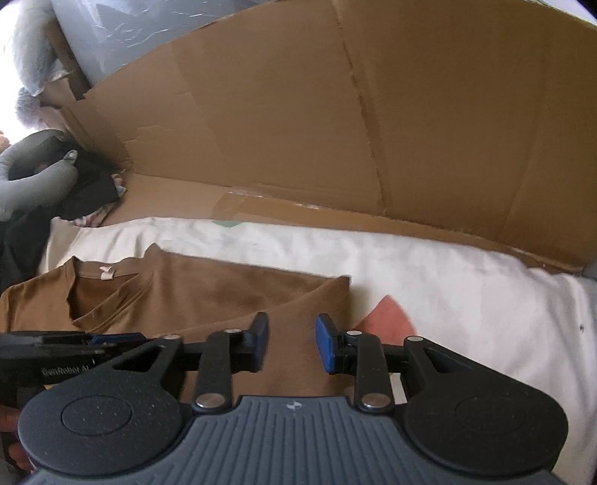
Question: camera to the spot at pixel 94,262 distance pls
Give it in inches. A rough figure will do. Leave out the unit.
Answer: 12

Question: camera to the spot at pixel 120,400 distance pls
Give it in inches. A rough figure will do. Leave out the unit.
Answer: 2

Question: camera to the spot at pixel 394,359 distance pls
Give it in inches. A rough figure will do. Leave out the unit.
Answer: 3

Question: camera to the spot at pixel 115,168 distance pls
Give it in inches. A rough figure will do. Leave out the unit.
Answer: 21

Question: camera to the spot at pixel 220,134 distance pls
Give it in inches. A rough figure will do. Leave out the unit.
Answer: 12

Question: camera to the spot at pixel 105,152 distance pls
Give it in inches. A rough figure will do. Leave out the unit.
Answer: 20

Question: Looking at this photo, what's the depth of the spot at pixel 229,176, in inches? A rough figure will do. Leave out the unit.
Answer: 14

